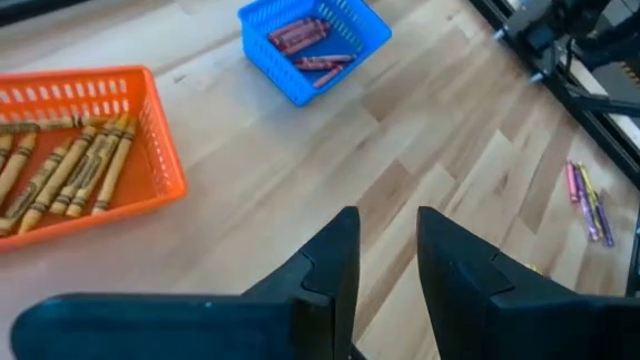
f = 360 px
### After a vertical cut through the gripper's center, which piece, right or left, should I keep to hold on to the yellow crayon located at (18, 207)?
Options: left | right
left

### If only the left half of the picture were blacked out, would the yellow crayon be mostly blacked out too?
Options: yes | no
yes

